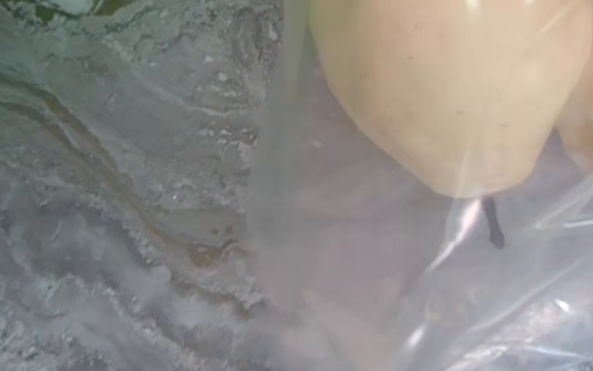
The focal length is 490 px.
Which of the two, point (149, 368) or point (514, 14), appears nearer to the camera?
point (514, 14)

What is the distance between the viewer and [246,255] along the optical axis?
17.3cm

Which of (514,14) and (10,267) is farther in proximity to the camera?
(10,267)

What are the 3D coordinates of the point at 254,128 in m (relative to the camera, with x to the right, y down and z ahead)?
(-0.013, -0.018, 0.168)

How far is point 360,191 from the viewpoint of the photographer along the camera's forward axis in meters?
0.17

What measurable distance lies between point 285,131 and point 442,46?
2.89 inches

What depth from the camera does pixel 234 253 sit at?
0.17 meters

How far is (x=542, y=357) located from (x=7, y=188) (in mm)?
189

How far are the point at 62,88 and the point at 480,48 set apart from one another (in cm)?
13.2

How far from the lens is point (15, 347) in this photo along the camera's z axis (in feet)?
0.59

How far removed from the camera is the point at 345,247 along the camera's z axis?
17.1cm

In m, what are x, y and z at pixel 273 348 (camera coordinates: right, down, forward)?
(-0.006, 0.051, 0.177)

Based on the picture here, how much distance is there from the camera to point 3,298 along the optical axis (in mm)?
178

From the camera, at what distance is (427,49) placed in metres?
0.11

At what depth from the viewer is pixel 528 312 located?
0.559ft

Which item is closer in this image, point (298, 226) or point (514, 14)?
point (514, 14)

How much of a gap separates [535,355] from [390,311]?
0.188 ft

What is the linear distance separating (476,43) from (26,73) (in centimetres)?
14.0

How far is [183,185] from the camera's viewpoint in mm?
172

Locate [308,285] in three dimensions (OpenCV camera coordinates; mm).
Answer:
(6, 31, 173)

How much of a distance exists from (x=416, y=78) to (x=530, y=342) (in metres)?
0.12
